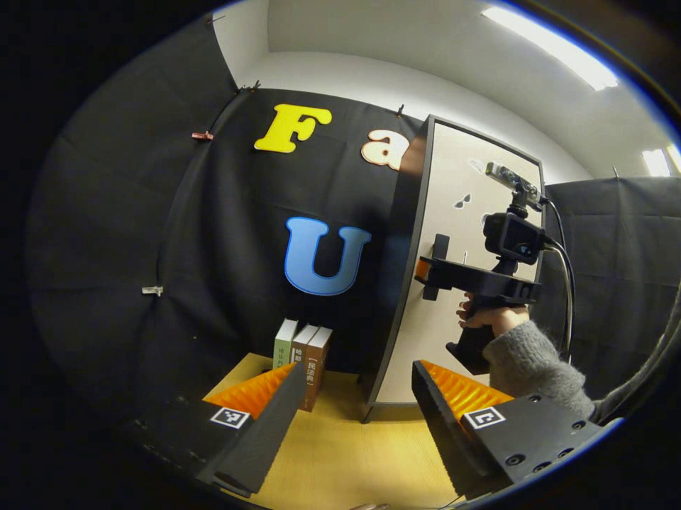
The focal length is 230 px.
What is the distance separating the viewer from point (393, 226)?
26.80 inches

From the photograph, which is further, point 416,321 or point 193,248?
point 193,248

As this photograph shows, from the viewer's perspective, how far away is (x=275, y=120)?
792 mm

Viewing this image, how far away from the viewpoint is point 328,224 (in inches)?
34.40

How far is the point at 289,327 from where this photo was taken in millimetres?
571

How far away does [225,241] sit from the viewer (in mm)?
773

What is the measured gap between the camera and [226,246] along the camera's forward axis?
77.6 cm

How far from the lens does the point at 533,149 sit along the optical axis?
42.96 inches

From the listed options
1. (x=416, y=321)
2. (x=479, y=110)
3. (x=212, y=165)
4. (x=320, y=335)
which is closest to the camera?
(x=416, y=321)

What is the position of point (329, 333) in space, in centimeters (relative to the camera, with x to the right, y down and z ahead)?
(-3.3, 24.5, 58.6)

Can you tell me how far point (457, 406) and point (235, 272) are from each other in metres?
0.85

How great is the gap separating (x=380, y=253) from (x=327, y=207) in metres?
0.30

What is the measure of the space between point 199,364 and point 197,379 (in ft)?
0.37

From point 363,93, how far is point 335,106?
0.886 feet

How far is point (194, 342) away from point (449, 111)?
199.0 centimetres

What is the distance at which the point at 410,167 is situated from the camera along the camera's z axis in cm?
60.8

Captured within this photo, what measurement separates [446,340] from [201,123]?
3.856 ft

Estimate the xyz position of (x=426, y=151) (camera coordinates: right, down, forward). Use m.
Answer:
(0.199, -0.282, 0.459)

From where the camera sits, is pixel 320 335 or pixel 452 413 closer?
pixel 452 413

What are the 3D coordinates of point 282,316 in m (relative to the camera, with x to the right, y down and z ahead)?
(-0.232, 0.274, 0.849)

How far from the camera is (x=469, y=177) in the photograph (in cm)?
45.3

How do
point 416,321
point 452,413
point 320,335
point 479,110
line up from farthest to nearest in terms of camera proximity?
1. point 479,110
2. point 320,335
3. point 416,321
4. point 452,413

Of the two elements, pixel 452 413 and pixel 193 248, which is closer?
pixel 452 413
